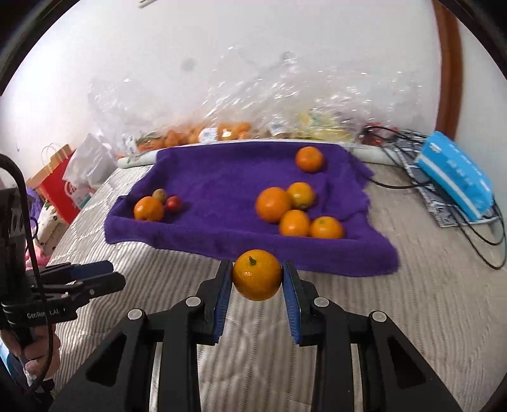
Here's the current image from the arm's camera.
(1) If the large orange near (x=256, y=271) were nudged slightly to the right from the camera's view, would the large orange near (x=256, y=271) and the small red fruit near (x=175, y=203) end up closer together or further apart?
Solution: further apart
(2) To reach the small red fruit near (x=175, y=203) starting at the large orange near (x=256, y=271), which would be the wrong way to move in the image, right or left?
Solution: right
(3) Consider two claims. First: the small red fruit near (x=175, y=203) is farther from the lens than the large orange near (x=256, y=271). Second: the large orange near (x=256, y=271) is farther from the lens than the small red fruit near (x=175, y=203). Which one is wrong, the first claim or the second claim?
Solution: the second claim
